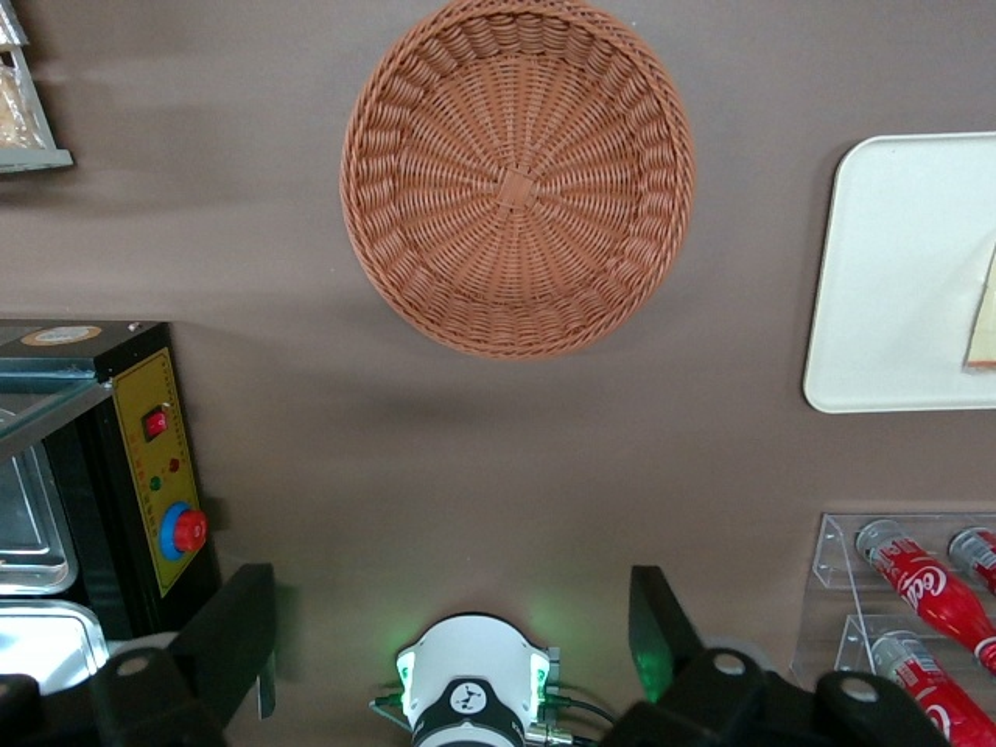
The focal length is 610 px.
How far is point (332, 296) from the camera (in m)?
0.59
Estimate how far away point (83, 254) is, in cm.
57.4
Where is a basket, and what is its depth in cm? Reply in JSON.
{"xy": [520, 170], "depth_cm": 53.5}
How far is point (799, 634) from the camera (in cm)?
73.4
